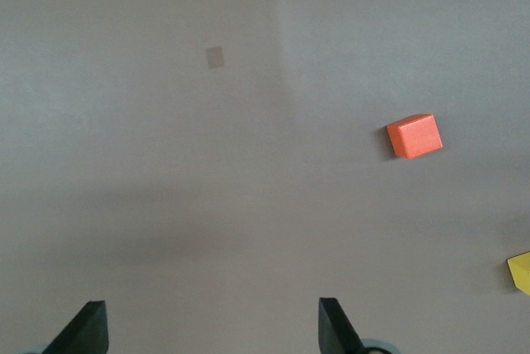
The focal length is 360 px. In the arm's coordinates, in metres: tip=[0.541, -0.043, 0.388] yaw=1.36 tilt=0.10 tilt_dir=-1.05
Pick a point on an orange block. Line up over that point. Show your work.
Orange block: pixel (414, 134)
Where the gripper would land: (249, 172)
Error right in the picture ~ 0.227 m
Error up in the picture ~ 0.058 m
Picture right, in the arm's axes = (cos(yaw), sin(yaw)) = (cos(1.36), sin(1.36)) = (0.209, 0.978)
Picture up, in the arm's axes = (-sin(yaw), cos(yaw)) = (-0.978, 0.209)
Move = error right * picture right + error up * picture up = 0.227 * (0.209, 0.978) + 0.058 * (-0.978, 0.209) = (-0.009, 0.234) m
Target = tip + move = (0.541, -0.043) + (-0.009, 0.234) = (0.532, 0.191) m
Distance to move = sqrt((-0.009)**2 + 0.234**2) = 0.234 m
Lined up before moving (within 0.02 m)? 0.234 >= 0.02, so no
